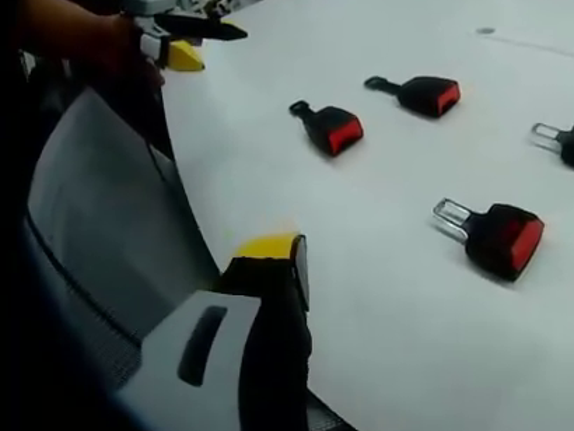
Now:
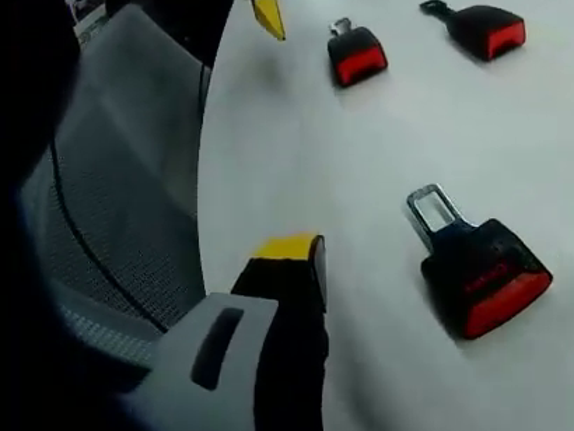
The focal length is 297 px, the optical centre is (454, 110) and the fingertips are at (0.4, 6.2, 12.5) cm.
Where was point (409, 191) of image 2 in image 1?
[431, 206]
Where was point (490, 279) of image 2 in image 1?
[512, 232]
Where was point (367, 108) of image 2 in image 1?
[361, 167]
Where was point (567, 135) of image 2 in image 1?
[512, 151]
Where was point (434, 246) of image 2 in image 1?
[467, 230]
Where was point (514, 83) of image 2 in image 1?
[461, 128]
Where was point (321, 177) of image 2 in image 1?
[351, 219]
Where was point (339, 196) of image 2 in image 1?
[373, 226]
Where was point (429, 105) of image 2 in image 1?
[408, 155]
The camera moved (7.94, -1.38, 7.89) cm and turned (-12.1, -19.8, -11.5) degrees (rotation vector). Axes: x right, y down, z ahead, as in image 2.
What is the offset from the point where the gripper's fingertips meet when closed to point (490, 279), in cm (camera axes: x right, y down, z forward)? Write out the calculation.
In image 1: (512, 232)
Lens distortion: significant, but it mostly cancels in the depth
Without the rotation = (512, 232) rotated by (12.1, 19.8, 11.5) degrees = (600, 193)
Parallax in x = 600 − 490 = 110 px
Pixels from centre = 600 − 454 = 146 px
Depth = (focal length × move right − pixels from centre × move ahead) / parallax = (297 × 7.94 − 146 × 7.89) / 110 = (2358.18 − 1151.94) / 110 = 1206.24 / 110 = 11.0 cm
Right of the camera ≈ 1.5 cm
Down from the camera ≈ 7.1 cm
Offset = (right, down, depth) − fingertips = (1.5, 7.1, 11.0) − (0.4, 6.2, 12.5) = (1.1, 0.9, -1.5) cm
Between the fingers? yes
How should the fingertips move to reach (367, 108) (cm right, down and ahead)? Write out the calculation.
In image 1: (361, 167)
Lens distortion: small
Without the rotation = (361, 167) rotated by (12.1, 19.8, 11.5) degrees = (464, 94)
Parallax in x = 464 − 367 = 97 px
Pixels from centre = 464 − 454 = 10 px
Depth = (focal length × move right − pixels from centre × move ahead) / parallax = (297 × 7.94 − 10 × 7.89) / 97 = (2358.18 − 78.9) / 97 = 2279.28 / 97 = 23.5 cm
Right of the camera ≈ -7.1 cm
Down from the camera ≈ -0.2 cm
Offset = (right, down, depth) − fingertips = (-7.1, -0.2, 23.5) − (0.4, 6.2, 12.5) = (-7.5, -6.4, 11.0) cm
Between the fingers? no
